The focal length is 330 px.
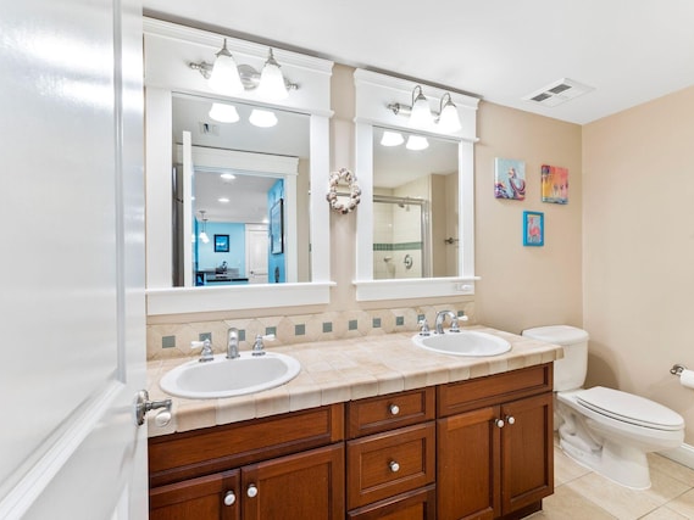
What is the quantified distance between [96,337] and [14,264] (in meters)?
0.21

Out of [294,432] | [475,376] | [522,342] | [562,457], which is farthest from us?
[562,457]

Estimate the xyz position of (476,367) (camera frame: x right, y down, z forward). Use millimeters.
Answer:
(540, 447, 1342)

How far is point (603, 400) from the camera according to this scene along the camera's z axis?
6.06ft

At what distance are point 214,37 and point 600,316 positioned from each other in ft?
9.95

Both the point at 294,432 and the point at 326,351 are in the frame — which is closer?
the point at 294,432

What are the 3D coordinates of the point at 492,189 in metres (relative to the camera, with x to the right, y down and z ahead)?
(0.98, -0.47, 2.16)

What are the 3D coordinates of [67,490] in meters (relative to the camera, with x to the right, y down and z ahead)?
(-0.30, 0.25, 0.37)

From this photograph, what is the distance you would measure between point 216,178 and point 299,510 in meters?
1.41

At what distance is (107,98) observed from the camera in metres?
0.52

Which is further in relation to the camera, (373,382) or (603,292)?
(603,292)

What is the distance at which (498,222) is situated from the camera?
2176 millimetres

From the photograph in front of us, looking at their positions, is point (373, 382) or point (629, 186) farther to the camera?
point (629, 186)

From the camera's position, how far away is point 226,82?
1495 mm

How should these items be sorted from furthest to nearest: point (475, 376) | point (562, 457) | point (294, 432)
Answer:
point (562, 457)
point (475, 376)
point (294, 432)

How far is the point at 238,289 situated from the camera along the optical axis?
159 centimetres

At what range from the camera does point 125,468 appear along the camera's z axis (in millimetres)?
572

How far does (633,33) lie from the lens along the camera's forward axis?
1.50 metres

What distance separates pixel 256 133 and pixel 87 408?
147 centimetres

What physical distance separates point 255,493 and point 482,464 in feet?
3.13

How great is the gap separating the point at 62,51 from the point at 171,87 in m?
1.29

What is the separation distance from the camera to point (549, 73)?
6.02 ft

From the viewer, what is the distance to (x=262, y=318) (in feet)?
5.31
